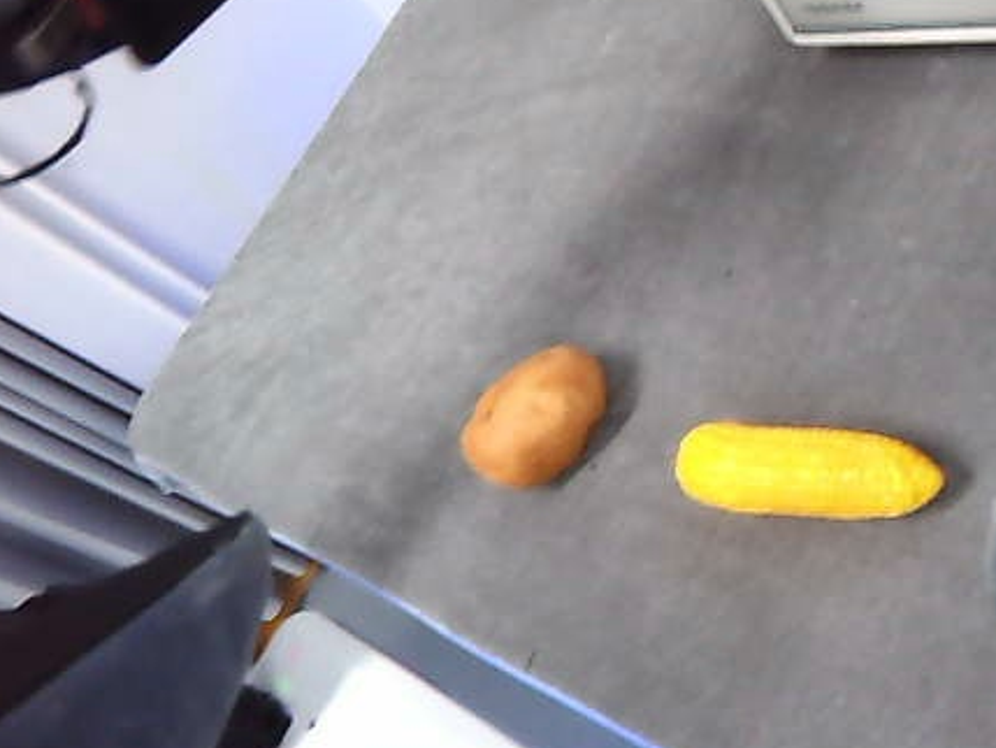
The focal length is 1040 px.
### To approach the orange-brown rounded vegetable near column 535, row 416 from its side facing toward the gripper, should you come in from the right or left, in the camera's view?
right

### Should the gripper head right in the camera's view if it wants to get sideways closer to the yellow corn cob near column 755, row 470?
yes

